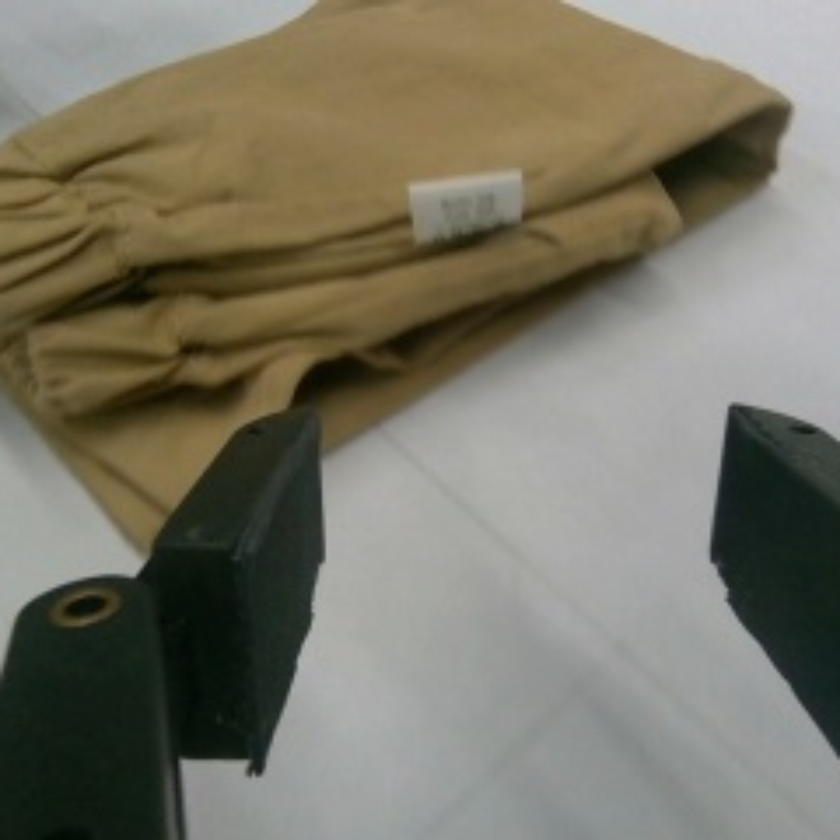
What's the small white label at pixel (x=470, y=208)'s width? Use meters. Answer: Maybe 0.014 m.
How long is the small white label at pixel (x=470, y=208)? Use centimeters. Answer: Around 2.8 cm, longest side.
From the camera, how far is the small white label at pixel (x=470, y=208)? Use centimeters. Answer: Roughly 18.7 cm from the viewpoint.
